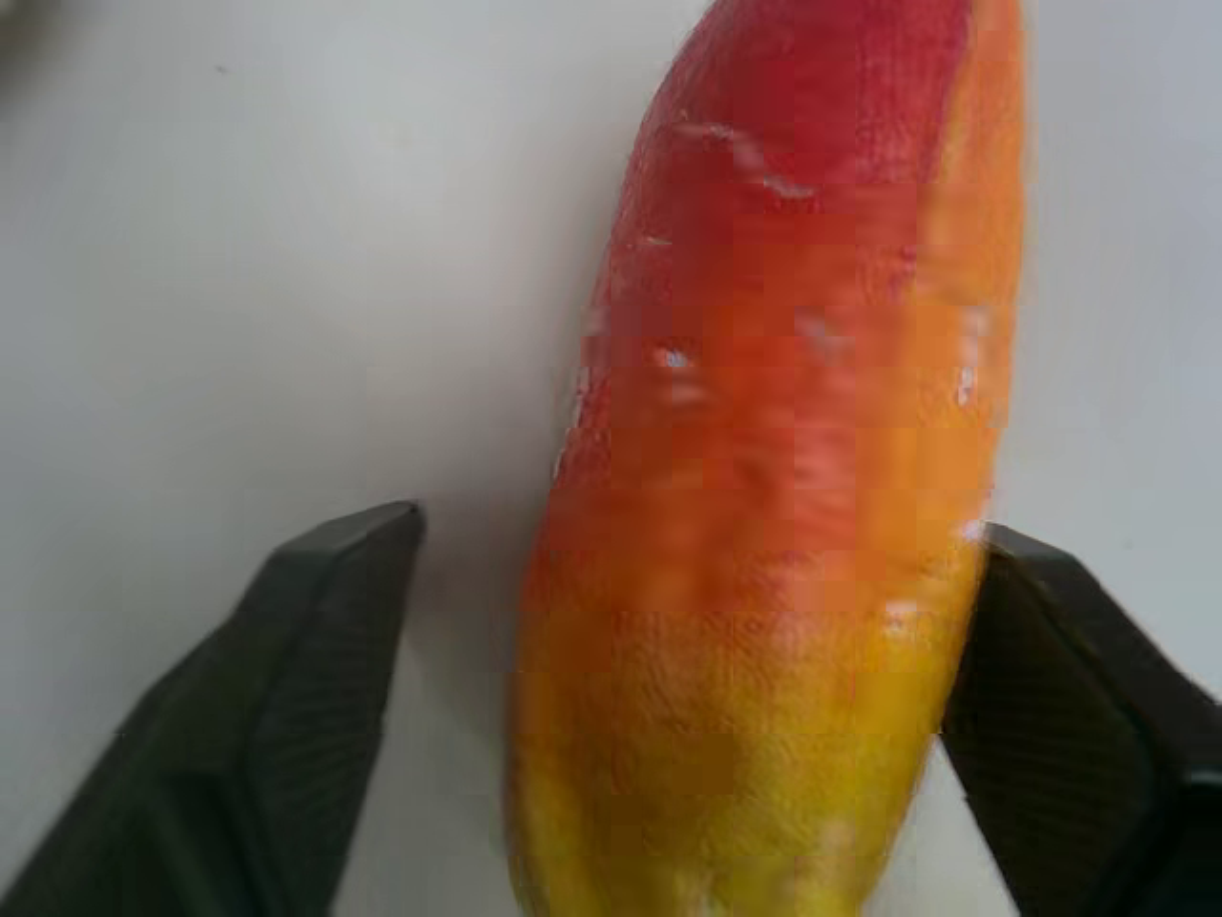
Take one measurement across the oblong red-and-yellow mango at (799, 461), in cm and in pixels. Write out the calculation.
Real size: about 3.9 cm
Endpoints: (575, 425), (989, 492)
Apparent size = sqrt((989 - 575)^2 + (492 - 425)^2) = 419 px
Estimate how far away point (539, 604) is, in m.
0.07
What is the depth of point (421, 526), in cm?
9.2
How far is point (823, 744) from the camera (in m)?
0.06
